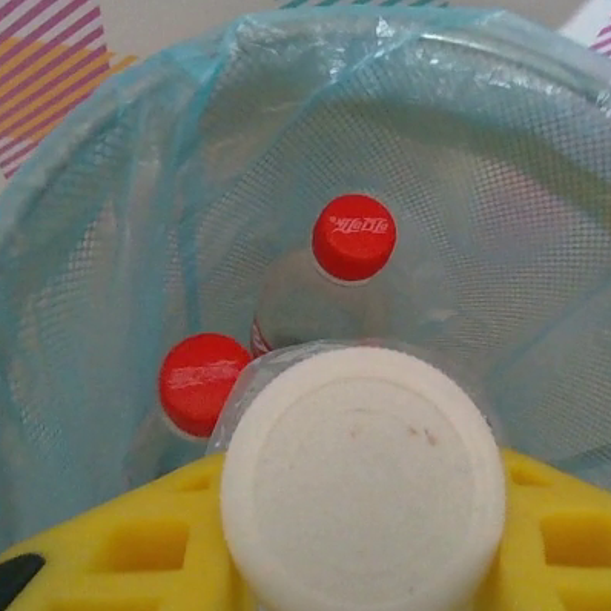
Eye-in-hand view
Question: Hey, how wide's the red cap @ (355, 234)?
Answer: About 2.9cm.

Question: please estimate depth for the white cap @ (363, 476)
Answer: About 6.4cm.

